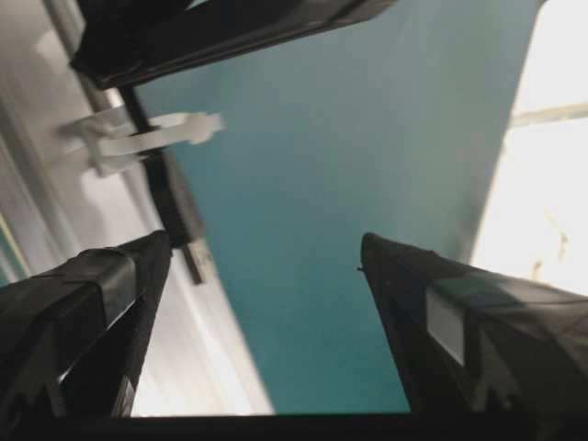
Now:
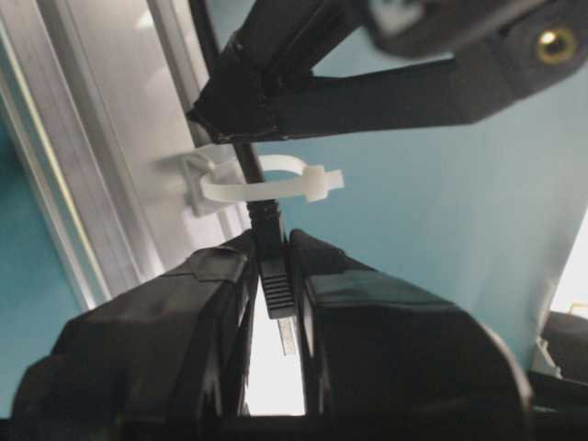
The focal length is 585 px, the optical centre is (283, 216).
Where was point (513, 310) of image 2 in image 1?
hidden
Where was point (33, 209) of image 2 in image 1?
out of view
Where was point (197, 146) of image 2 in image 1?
[94, 111]
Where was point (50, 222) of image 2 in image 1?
out of view
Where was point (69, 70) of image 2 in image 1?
out of view
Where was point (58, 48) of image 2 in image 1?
out of view
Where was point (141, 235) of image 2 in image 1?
[46, 199]
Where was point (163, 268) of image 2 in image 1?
[74, 230]
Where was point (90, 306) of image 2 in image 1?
[5, 276]
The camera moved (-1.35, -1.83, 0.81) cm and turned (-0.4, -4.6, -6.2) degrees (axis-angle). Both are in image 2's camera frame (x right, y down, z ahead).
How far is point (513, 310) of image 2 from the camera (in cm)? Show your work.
Same point in image 1: hidden, so can't triangulate
Depth ≈ 33.4 cm
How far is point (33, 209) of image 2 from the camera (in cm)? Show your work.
Same point in image 1: out of view, so can't triangulate
Depth ≈ 17.1 cm
